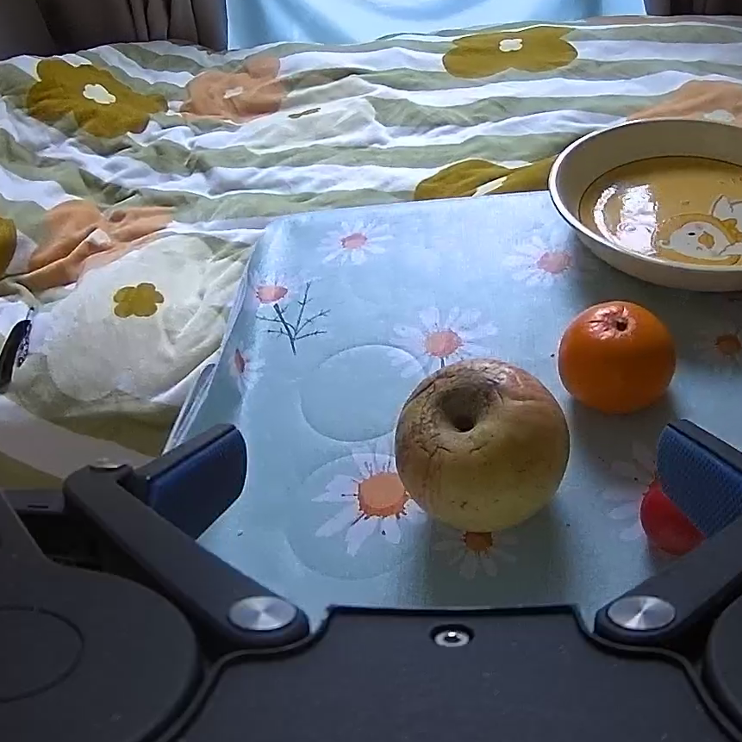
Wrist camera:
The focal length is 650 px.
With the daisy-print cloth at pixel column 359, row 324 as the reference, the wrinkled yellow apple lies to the right in the picture.
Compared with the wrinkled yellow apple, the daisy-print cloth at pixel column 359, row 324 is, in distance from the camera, farther.
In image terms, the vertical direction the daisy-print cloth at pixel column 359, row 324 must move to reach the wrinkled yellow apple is down.
